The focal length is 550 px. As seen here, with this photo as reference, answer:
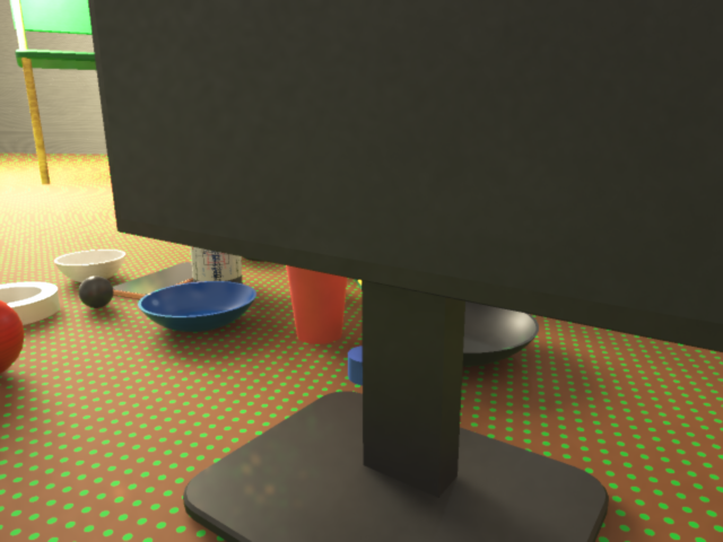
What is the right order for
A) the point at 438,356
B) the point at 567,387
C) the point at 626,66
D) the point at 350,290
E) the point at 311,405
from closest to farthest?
the point at 626,66, the point at 438,356, the point at 311,405, the point at 567,387, the point at 350,290

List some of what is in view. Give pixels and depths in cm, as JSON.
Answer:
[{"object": "cup", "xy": [316, 305], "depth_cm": 55.7}, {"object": "phone", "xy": [155, 281], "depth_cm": 76.9}, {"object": "bowl", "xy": [198, 304], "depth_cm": 67.3}]

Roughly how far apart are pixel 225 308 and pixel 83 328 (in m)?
0.157

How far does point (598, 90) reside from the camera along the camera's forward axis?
0.218m

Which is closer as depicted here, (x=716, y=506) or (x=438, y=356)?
(x=438, y=356)

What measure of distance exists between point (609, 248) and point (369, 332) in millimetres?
147

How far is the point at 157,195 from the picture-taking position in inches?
16.01

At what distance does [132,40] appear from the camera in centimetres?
38.3

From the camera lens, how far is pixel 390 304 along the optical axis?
1.033 ft

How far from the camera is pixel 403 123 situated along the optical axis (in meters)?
0.273

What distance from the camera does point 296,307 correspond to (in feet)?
1.866

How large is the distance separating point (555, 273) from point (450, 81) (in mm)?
100

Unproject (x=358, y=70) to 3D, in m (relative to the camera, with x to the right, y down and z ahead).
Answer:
(-0.001, -0.102, 0.281)

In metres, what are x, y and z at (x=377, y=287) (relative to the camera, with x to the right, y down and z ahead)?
(0.009, 0.009, 0.317)

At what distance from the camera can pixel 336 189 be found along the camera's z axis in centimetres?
30.7

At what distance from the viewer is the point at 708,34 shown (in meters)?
0.194

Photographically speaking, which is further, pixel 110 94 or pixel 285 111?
pixel 110 94

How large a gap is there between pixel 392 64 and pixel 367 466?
0.243m
